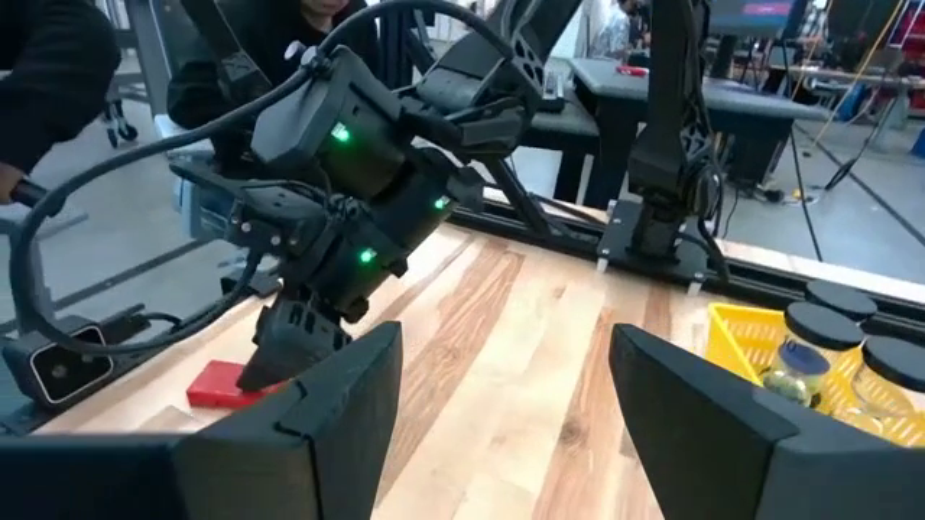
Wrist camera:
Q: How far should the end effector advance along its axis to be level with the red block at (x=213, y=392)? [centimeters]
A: Around 19.0 centimeters to go.
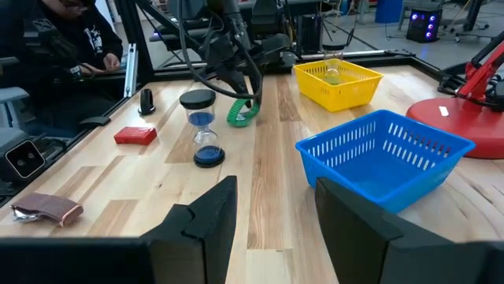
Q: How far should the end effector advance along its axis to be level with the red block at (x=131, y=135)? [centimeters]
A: Around 31.4 centimeters to go.
